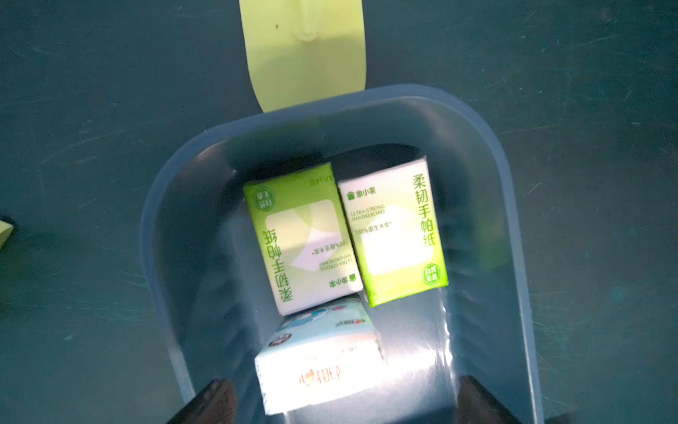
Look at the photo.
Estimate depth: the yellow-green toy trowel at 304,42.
159 millimetres, roughly.
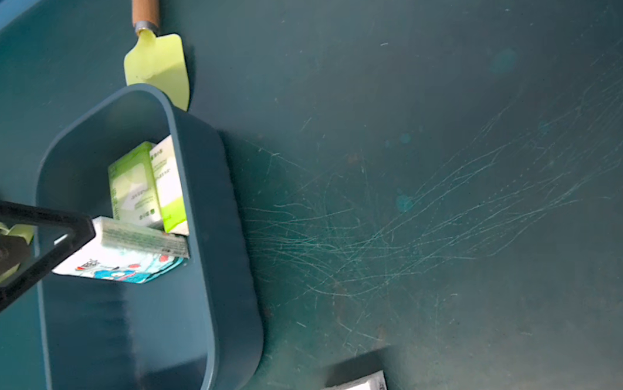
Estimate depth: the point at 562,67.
238 millimetres, roughly.
